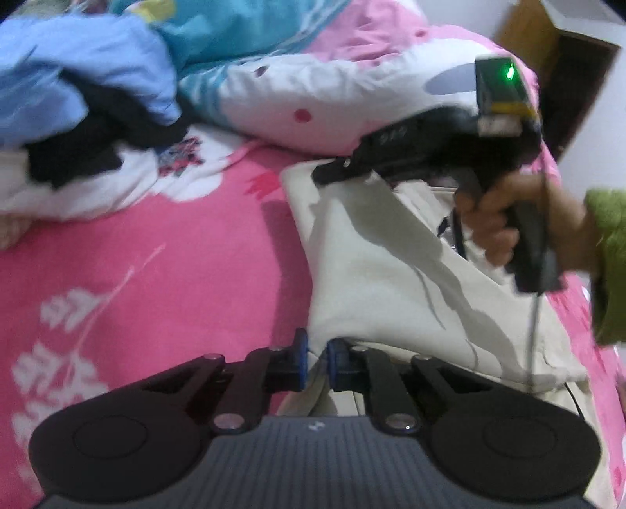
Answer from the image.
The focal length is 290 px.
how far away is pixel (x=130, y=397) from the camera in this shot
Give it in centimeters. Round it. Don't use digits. six centimetres
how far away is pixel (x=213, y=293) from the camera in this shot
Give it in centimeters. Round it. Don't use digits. twenty centimetres
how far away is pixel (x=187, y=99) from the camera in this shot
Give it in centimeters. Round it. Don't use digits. thirty-three centimetres
